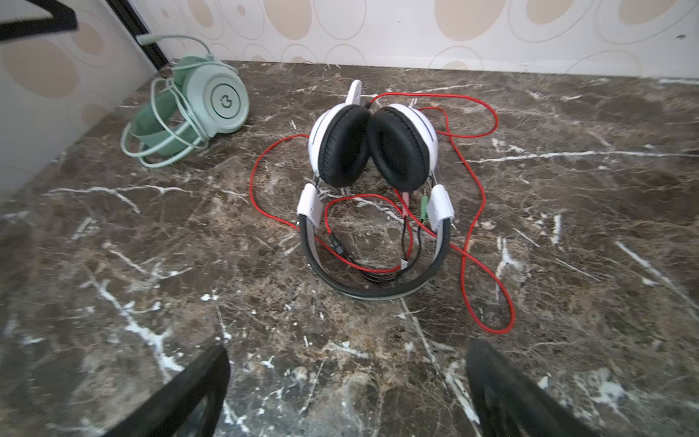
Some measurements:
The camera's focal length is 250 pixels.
Going by depth from the camera, is the surface at <437, 298> the nearer one relative to the surface at <78, 302>? (yes/no) Answer: yes
From this vantage point, how far off is the white headphones @ <370, 151>? Use cm. Number only. Answer: 32.9
How far away from the viewer does the surface at <284, 139> sit? Use cm. Number only. Answer: 42.4
More than 100cm between the camera and the surface at <480, 89>? (yes/no) Answer: no
